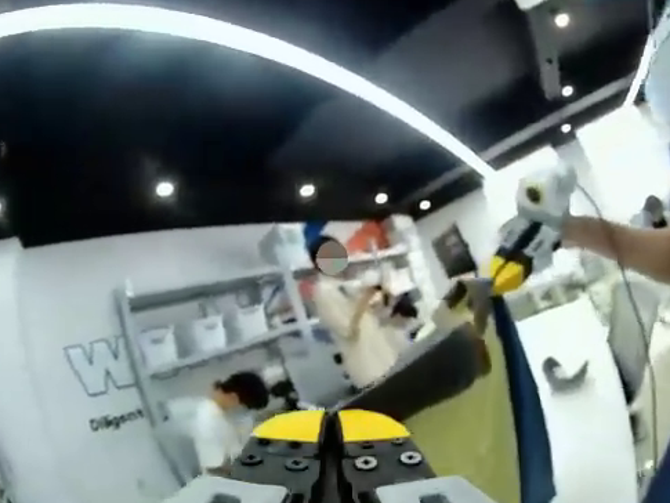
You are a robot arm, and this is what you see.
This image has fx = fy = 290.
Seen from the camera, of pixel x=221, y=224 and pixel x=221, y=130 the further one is pixel x=221, y=224.
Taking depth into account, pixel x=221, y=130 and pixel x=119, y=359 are 2.22 m apart.
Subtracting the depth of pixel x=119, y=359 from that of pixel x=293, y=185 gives 1.71 m.
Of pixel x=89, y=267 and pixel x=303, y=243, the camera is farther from pixel x=303, y=243.
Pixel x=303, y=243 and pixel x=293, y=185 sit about 0.91 m from each other.
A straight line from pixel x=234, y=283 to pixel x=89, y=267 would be 1.46 m long.
